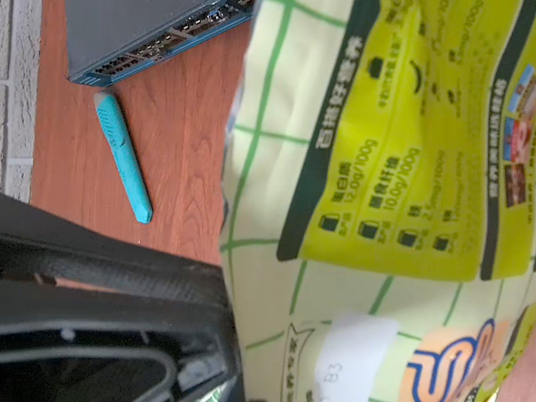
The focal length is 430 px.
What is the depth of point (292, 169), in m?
0.087
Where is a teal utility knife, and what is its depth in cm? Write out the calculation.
Location: (111, 119)
Opposite edges: (102, 91), (144, 223)
Apparent size = √((144 − 102)² + (223 − 91)²) = 139 px
Physical size ≈ 15.2 cm
Distance from the camera = focal length × physical size / apparent size = 430 × 15.2 / 139 = 47.0 cm
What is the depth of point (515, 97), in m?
0.140
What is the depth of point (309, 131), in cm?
8.6
